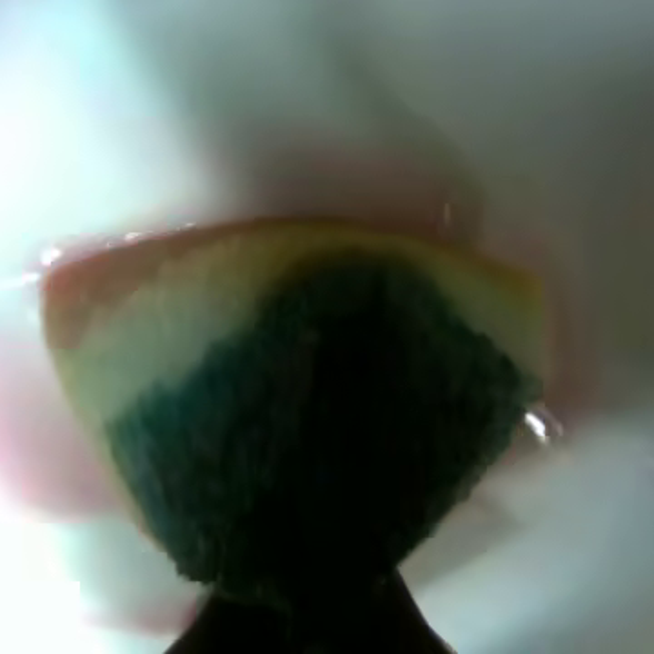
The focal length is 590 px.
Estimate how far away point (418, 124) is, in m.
0.068
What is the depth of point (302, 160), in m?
0.067
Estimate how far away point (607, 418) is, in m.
0.105
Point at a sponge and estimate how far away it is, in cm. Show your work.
Position in the image: (298, 356)
Endpoints: (278, 221), (334, 597)
Size in the image = √((334 − 278)² + (597 − 221)²) = 380 px
Real size ≈ 4.4 cm
Depth = focal length × real size ÷ size in the image = 590 × 4.4 ÷ 380 = 6.8 cm
